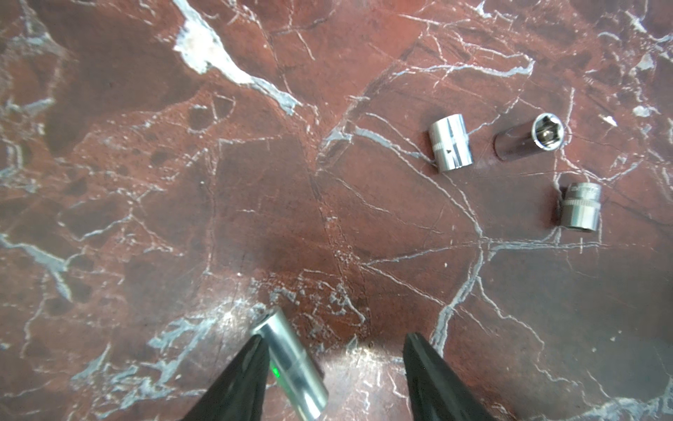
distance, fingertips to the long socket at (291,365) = 0.018 m
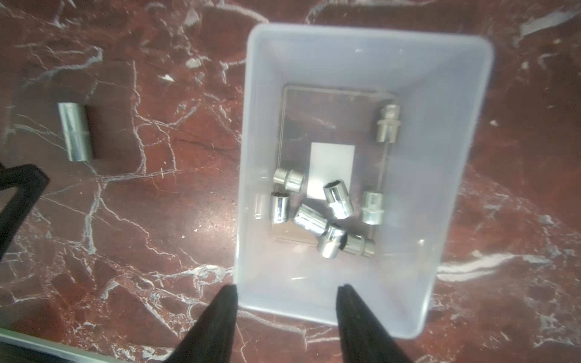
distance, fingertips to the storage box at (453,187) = 0.094 m
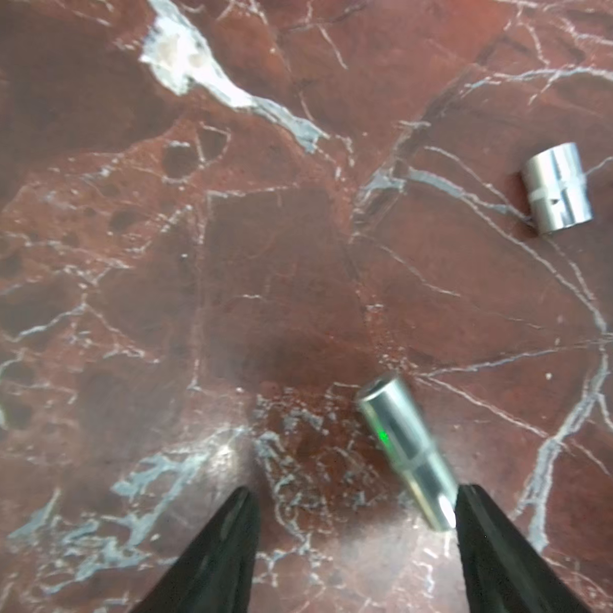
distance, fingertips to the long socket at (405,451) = 0.019 m
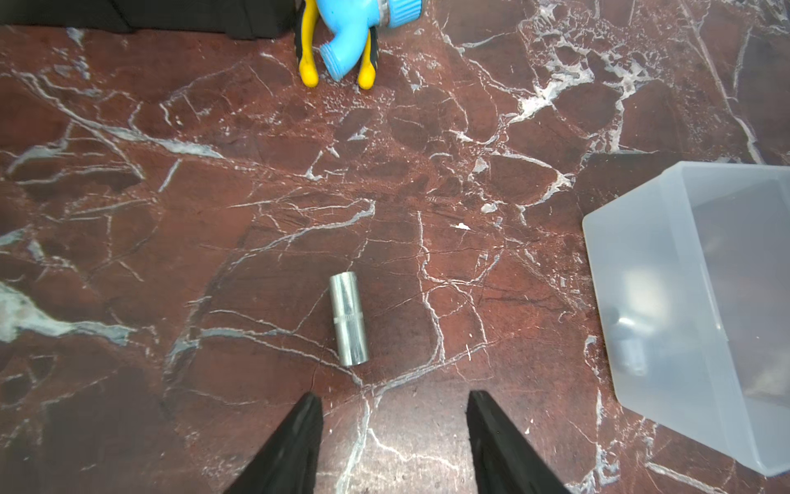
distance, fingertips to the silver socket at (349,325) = 0.064 m
